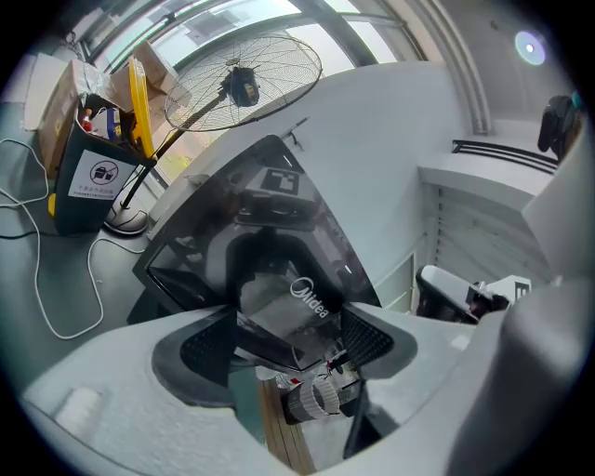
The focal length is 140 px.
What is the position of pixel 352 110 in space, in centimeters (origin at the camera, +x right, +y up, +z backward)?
(47.4, 103.5, -88.0)

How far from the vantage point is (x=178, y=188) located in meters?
0.71

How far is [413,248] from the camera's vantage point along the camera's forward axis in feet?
5.97

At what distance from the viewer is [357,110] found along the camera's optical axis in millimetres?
886

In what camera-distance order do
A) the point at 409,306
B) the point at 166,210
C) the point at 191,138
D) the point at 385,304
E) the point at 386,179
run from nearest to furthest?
the point at 166,210 < the point at 191,138 < the point at 386,179 < the point at 385,304 < the point at 409,306

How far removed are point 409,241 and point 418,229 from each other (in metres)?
0.24

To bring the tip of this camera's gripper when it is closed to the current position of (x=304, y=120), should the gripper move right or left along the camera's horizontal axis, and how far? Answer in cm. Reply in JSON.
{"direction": "right", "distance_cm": 5.7}

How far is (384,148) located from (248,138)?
1.20 meters

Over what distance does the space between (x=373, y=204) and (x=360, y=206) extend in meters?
0.17

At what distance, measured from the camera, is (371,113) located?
36.16 inches

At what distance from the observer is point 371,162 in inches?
43.49

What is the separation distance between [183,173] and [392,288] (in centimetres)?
347.8

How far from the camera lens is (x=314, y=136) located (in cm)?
91.5

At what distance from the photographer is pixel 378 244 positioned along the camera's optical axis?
153.8cm

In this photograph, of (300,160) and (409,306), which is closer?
(300,160)

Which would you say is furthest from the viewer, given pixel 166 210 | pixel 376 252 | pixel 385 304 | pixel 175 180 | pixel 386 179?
pixel 385 304

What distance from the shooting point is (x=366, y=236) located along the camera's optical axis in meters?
1.43

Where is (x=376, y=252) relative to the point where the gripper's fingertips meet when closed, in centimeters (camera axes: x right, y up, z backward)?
(100.1, -15.6, -147.8)

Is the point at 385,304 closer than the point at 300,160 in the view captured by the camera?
No

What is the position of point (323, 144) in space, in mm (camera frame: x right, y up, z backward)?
(213, 697, -955)

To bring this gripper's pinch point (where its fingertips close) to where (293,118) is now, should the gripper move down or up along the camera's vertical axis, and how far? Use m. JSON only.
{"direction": "up", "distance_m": 0.874}

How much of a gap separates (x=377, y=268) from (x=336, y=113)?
1826mm

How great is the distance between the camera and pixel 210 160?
781 mm

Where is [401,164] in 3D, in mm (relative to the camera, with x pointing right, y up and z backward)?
(1122, 759, -1188)

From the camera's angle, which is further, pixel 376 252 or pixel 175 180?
pixel 376 252

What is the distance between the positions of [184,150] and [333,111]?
50.15 inches

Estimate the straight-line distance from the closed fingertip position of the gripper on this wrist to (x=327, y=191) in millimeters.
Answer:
1124
